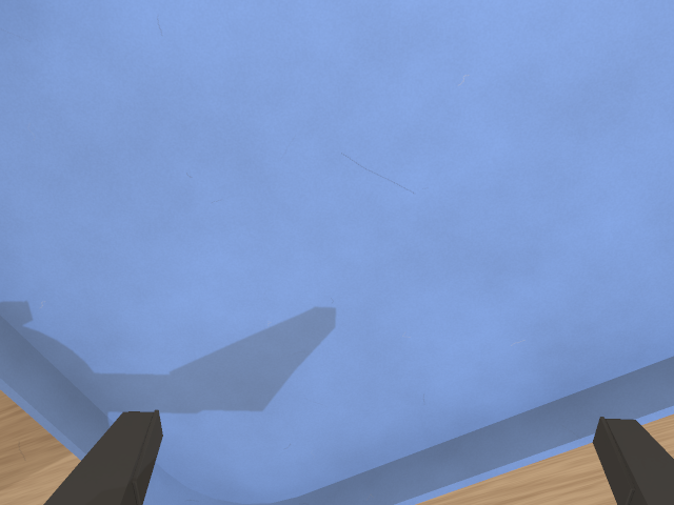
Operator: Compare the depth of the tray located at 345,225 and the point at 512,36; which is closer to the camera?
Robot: The point at 512,36.
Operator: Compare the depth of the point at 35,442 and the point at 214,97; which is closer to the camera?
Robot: The point at 214,97.
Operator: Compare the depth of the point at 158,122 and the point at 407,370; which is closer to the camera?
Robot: The point at 158,122.
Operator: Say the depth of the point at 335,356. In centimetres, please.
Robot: 27.9 cm.
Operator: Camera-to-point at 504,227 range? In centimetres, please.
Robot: 24.5 cm.
